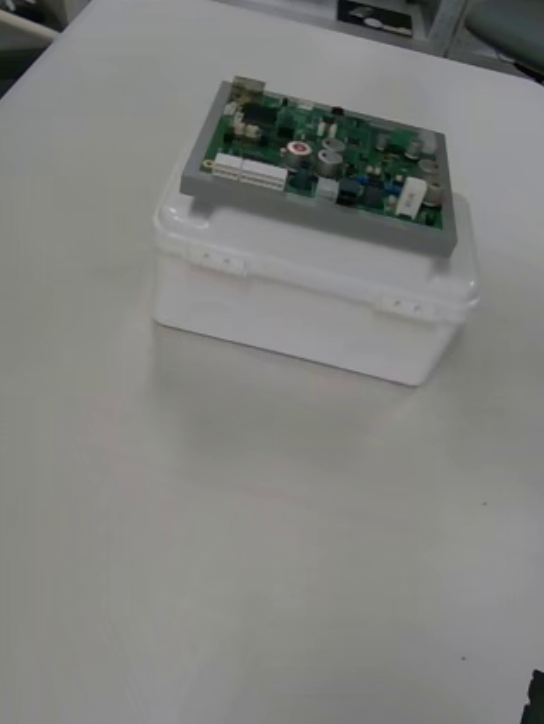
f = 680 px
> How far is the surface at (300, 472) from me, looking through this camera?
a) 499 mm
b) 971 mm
a
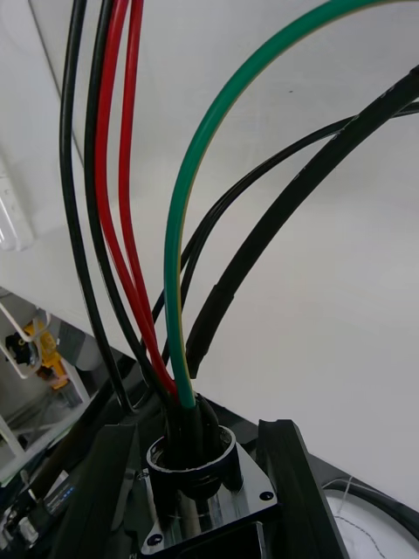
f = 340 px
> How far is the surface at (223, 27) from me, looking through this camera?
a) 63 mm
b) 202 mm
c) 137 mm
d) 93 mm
b
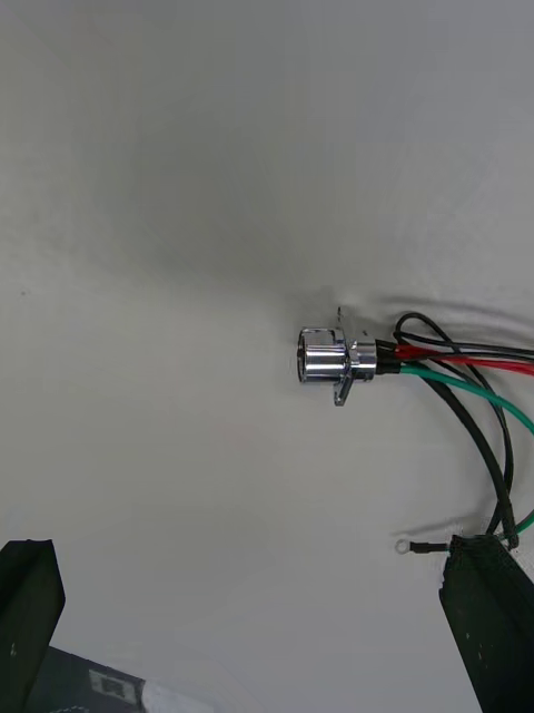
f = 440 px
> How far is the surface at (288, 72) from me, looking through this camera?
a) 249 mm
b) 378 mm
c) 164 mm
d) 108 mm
c
